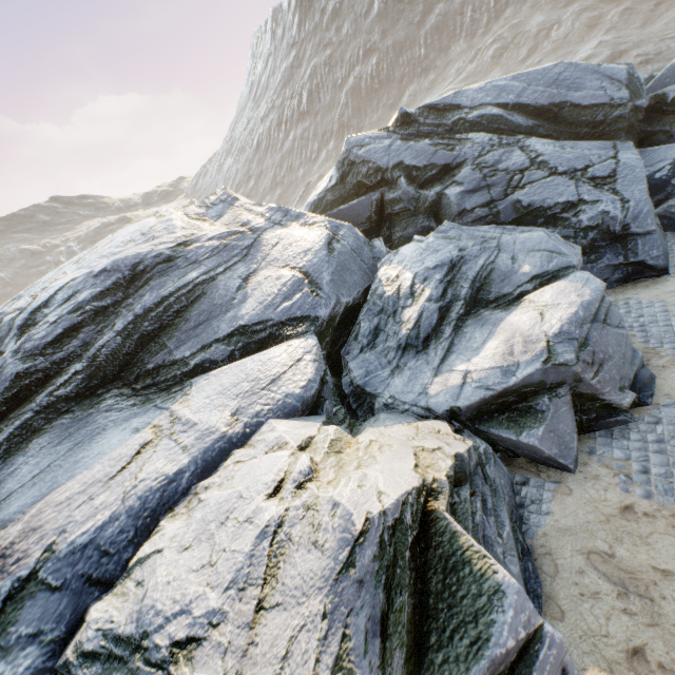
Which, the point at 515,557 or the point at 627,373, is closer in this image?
the point at 515,557

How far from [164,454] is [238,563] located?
330 cm

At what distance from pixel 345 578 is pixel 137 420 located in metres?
6.32

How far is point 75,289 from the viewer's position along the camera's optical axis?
10.6 m

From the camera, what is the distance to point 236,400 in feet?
21.3

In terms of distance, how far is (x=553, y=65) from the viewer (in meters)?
14.7

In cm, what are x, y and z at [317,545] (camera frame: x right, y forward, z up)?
(-18, 318, -196)

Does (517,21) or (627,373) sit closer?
(627,373)

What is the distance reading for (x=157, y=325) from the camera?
379 inches

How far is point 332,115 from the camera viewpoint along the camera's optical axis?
73.3m

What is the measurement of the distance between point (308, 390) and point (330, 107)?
3363 inches

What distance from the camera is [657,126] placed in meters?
12.7

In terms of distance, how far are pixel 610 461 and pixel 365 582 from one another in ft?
19.1

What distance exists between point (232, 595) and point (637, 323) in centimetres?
1100

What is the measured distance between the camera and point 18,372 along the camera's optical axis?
8633 mm

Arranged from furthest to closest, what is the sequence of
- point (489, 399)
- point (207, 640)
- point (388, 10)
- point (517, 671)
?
point (388, 10) > point (489, 399) > point (207, 640) > point (517, 671)

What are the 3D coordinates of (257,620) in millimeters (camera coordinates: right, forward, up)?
(-713, 3021, -2535)

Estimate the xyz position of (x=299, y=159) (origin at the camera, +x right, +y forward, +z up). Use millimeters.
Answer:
(-8647, 75812, 39920)

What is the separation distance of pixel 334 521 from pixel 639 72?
45218 millimetres

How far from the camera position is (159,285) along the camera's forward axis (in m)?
10.2

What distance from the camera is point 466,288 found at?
336 inches

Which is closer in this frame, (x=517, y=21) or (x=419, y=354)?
(x=419, y=354)

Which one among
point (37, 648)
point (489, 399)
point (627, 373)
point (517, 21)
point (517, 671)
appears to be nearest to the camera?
point (517, 671)
